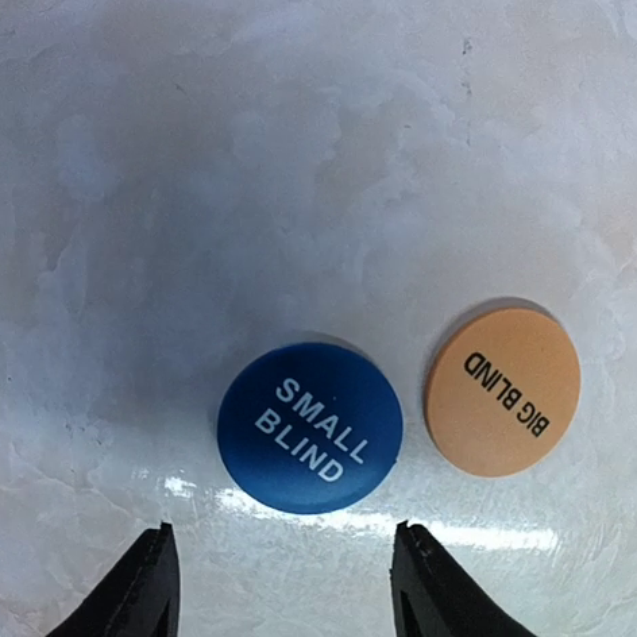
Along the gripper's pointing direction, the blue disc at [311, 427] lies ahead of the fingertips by three centimetres.
